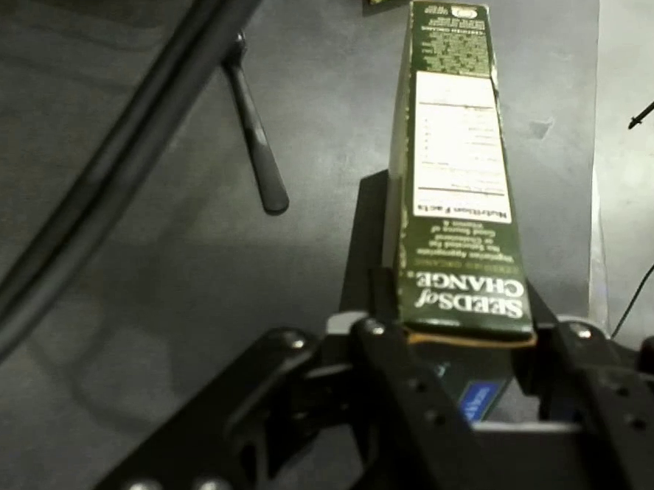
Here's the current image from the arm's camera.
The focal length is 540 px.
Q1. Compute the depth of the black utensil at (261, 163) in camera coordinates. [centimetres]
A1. 32.9 cm, roughly.

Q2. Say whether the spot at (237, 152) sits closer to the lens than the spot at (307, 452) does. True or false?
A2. False

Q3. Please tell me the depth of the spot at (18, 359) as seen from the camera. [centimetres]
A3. It's roughly 29.0 cm from the lens.

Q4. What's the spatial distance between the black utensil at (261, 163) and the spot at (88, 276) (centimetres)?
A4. Roughly 11.6 cm.

